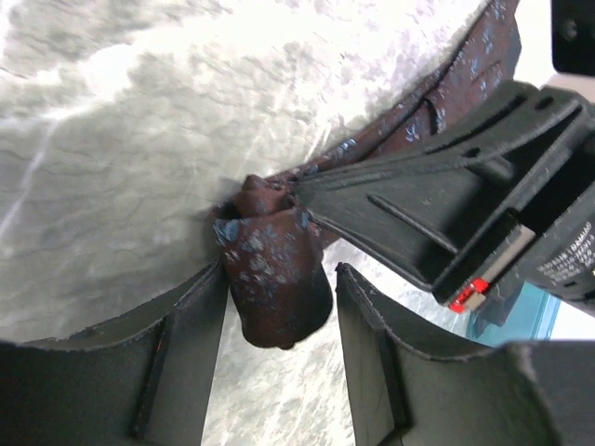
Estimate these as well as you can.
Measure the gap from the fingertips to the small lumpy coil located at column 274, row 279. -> approx 1.4cm
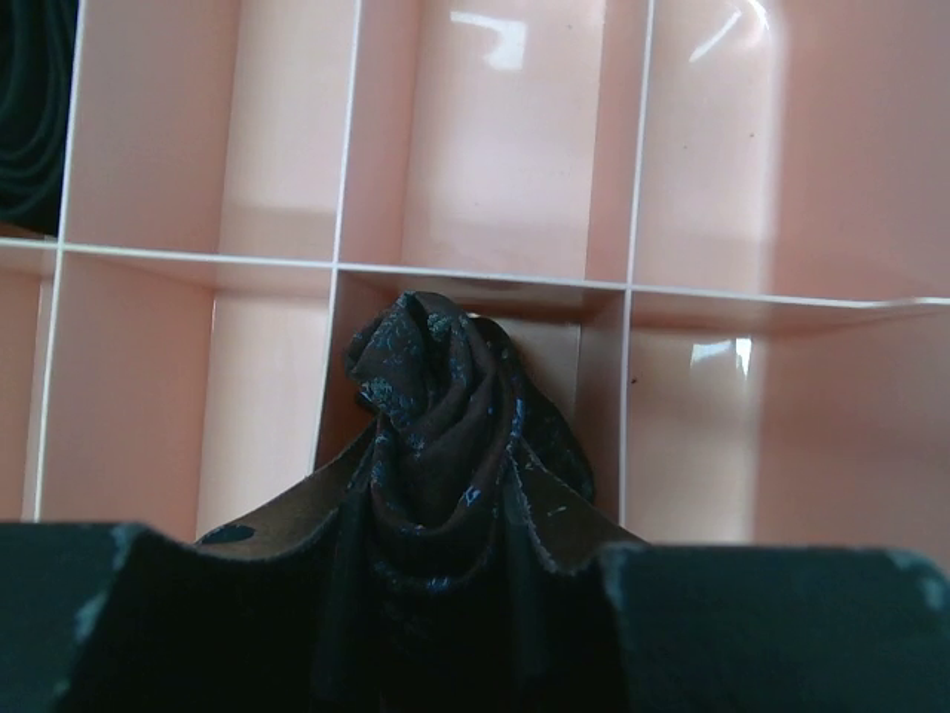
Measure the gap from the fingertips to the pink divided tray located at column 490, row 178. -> approx 8.4cm
